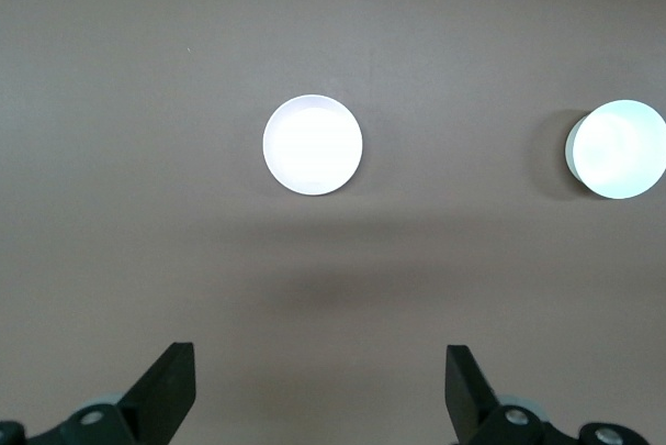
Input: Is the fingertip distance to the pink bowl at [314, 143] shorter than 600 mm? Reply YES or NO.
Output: YES
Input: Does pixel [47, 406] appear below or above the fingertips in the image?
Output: below
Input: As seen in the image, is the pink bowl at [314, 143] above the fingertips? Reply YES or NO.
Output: YES
